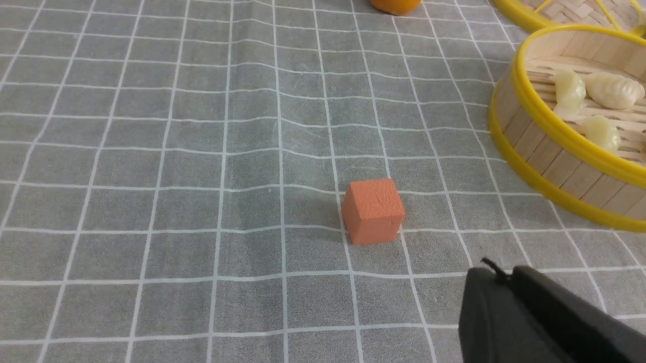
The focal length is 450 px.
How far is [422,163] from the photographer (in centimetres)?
40.9

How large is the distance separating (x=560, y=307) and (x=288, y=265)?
244 mm

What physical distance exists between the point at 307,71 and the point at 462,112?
162 millimetres

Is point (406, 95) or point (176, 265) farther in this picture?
point (406, 95)

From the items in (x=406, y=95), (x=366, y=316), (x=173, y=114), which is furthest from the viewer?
(x=406, y=95)

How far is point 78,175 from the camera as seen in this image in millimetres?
352

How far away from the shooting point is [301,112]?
1.417 feet

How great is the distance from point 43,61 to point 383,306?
382mm

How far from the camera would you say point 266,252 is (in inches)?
13.04

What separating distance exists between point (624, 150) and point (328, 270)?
0.301 m

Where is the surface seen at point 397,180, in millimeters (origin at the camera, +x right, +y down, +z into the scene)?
(62, -6, 393)

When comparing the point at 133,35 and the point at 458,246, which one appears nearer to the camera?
the point at 458,246

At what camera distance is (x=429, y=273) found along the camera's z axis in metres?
0.340

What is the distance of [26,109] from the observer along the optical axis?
0.388m

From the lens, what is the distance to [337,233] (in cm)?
34.9

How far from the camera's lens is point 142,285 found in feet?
1.000

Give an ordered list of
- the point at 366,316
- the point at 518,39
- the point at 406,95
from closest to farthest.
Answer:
the point at 366,316, the point at 406,95, the point at 518,39

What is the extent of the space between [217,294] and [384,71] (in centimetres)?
29.7

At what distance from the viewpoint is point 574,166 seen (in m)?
0.375

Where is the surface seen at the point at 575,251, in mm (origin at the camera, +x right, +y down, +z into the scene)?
(201, 52, 370)

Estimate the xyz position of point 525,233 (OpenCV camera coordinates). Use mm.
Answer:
(164, 38, 376)

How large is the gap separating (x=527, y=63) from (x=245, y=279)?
370 mm

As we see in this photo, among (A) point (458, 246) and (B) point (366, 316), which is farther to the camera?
(A) point (458, 246)
